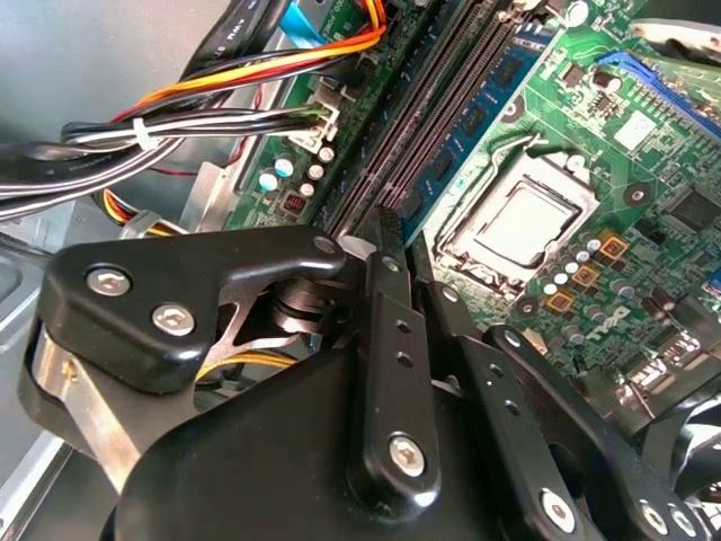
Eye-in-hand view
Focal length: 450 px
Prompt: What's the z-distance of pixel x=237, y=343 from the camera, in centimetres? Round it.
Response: 10 cm

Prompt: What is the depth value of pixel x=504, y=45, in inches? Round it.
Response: 6 in

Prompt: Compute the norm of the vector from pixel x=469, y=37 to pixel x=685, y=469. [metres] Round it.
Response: 0.21 m

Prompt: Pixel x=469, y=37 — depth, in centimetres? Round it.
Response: 16 cm

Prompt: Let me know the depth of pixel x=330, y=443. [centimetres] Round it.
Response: 7 cm

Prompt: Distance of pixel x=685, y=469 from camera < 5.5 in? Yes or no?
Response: no

